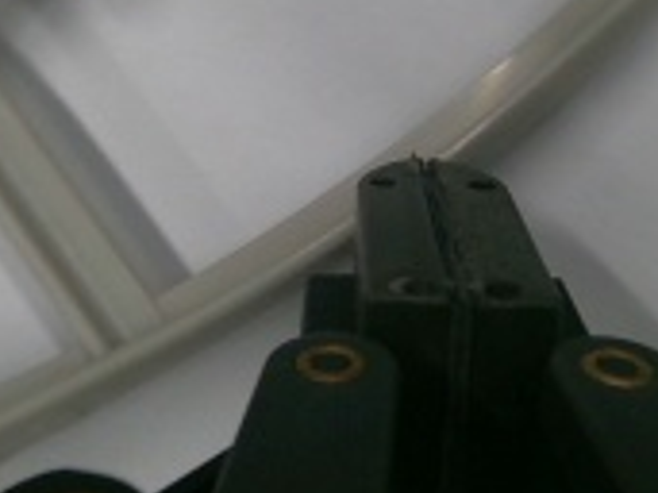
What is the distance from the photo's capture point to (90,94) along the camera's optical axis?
129 millimetres

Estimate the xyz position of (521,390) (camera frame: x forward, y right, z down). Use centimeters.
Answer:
(7.5, 1.7, 1.3)

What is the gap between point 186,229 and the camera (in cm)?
12.4

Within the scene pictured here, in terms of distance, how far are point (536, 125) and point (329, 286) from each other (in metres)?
0.054

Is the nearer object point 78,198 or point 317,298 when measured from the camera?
point 317,298

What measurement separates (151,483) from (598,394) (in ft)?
0.178

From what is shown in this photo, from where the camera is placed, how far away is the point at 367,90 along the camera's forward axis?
12.7 centimetres

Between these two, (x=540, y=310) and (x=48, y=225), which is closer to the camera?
(x=540, y=310)

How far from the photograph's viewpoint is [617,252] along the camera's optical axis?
0.120 metres

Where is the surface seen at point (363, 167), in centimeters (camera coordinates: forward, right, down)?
(12.5, 0.5, -1.2)

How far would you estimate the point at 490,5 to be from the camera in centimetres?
13.0

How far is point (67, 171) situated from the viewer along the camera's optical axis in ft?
0.414

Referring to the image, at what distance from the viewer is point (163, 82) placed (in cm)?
12.9

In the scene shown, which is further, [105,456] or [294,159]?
[294,159]

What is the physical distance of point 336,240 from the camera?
10.3cm

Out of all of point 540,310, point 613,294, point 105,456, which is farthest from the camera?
point 613,294

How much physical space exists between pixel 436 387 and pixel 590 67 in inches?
2.84

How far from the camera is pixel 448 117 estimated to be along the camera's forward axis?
0.413 feet

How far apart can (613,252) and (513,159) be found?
20mm

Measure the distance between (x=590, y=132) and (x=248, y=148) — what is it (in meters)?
0.052

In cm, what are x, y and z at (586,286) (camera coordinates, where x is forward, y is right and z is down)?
(12.0, 3.7, 0.6)

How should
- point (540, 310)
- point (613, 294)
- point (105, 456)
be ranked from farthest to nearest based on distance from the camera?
point (613, 294), point (105, 456), point (540, 310)
